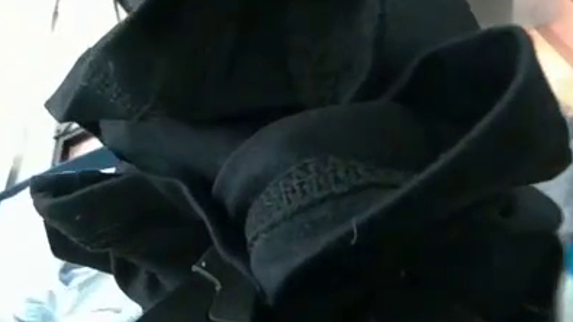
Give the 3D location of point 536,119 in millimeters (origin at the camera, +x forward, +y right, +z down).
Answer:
(87, 44, -7)

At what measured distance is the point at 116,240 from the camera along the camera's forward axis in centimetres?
11.3

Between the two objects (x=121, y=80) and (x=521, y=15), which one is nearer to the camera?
(x=121, y=80)

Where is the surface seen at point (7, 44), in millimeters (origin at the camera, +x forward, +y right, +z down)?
(3490, -2193, -922)

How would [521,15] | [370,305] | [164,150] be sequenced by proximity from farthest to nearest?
[521,15]
[164,150]
[370,305]

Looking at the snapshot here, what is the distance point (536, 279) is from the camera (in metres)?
0.095

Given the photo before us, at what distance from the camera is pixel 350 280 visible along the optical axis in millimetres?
74

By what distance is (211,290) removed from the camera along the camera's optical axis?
6.8 centimetres

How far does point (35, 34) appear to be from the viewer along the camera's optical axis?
11.096ft

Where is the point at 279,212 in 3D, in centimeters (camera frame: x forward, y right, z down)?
(8.2, -0.1, 0.9)

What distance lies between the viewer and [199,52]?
103mm

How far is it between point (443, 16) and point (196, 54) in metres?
0.056

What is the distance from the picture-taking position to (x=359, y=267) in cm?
7.6

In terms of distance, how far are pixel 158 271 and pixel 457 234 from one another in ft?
0.237

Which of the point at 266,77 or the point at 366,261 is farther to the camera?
the point at 266,77

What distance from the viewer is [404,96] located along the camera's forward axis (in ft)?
0.332

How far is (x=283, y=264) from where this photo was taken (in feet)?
0.241

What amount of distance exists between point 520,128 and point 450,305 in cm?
3.6

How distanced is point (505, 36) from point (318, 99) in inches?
1.47

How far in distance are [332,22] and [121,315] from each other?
32.2cm

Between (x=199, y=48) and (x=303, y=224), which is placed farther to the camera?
(x=199, y=48)

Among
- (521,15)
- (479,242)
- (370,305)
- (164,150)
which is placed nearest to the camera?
(370,305)
